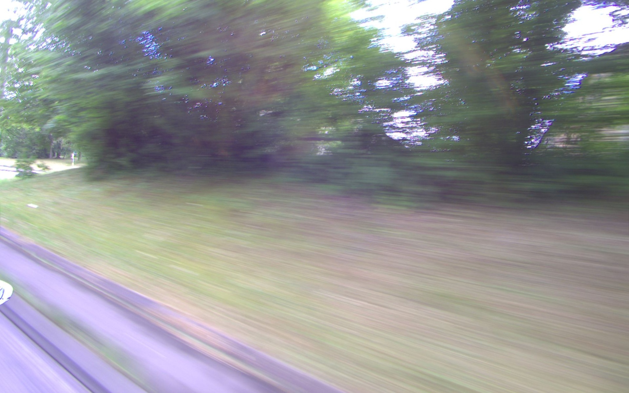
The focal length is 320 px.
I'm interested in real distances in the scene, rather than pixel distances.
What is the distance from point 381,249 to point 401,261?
1.35 feet

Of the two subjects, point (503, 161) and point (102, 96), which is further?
point (102, 96)

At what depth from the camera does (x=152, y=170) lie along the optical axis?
10.4 metres

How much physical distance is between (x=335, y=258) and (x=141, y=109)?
8700 mm

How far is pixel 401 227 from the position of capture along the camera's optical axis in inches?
201

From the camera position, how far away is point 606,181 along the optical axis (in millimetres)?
4693

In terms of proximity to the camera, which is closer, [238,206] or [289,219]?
[289,219]

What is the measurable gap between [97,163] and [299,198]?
314 inches

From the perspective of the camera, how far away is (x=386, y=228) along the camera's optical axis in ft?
16.8

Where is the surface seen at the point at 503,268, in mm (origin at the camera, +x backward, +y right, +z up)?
(-3846, 2231, -727)

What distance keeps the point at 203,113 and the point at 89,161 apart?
4.55 meters

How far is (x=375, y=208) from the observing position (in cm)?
571

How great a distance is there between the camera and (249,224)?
592cm

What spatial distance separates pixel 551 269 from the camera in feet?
12.2

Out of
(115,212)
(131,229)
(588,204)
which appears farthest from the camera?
(115,212)

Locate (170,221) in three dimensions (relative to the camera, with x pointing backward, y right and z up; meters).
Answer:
(-6.52, -2.93, -0.32)

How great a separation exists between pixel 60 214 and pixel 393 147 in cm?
789

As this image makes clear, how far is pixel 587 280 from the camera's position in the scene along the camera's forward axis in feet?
11.4

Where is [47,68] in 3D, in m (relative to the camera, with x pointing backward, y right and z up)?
(-6.66, -5.52, 2.71)

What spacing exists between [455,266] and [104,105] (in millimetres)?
10639

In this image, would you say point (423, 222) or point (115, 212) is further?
point (115, 212)

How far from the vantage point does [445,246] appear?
14.5 feet

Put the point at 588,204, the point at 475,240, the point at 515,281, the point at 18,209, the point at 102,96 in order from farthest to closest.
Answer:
the point at 102,96 → the point at 18,209 → the point at 588,204 → the point at 475,240 → the point at 515,281
